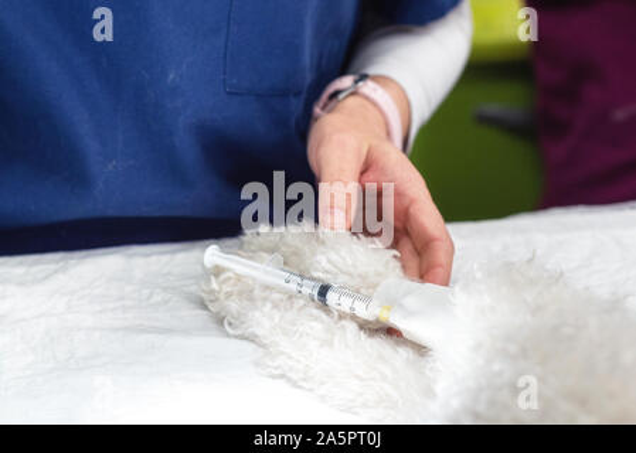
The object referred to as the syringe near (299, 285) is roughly 10.5 cm long.
